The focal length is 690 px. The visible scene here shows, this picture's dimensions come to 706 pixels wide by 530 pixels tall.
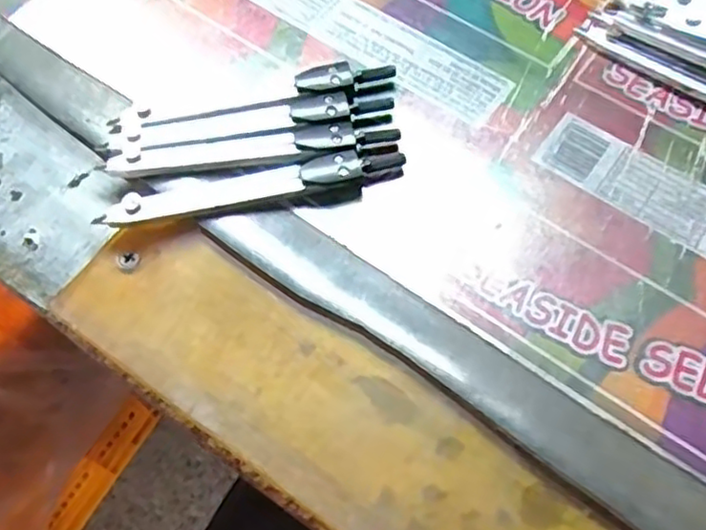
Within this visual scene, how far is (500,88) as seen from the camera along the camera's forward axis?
289 millimetres

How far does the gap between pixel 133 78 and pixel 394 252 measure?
5.18 inches

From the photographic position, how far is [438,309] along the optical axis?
0.791 feet

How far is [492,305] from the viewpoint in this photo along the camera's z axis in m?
0.243

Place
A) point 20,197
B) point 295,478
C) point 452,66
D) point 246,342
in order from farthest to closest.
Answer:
point 452,66 → point 20,197 → point 246,342 → point 295,478

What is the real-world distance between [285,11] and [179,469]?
679mm

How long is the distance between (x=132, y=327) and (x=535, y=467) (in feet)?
0.463

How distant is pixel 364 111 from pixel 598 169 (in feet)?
0.306

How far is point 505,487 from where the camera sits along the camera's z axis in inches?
8.54

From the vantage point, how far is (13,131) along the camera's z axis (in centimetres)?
27.6

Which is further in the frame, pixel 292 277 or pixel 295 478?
pixel 292 277

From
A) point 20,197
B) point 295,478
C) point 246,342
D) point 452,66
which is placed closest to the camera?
point 295,478

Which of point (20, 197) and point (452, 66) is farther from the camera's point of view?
point (452, 66)

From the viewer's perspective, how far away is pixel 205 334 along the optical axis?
236mm

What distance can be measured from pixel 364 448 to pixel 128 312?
95mm

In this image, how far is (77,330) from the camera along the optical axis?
23.5cm

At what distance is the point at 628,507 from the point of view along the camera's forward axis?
0.691ft

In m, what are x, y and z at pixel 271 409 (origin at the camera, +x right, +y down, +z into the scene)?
(-0.027, 0.048, 0.226)

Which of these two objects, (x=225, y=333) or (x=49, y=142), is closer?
(x=225, y=333)

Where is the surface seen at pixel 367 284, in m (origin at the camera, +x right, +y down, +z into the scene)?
(0.005, 0.007, 0.244)

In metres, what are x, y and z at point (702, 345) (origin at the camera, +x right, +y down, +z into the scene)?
(0.118, 0.027, 0.240)

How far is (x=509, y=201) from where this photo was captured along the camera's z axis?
0.266 meters

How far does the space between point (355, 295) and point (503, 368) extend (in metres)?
0.055
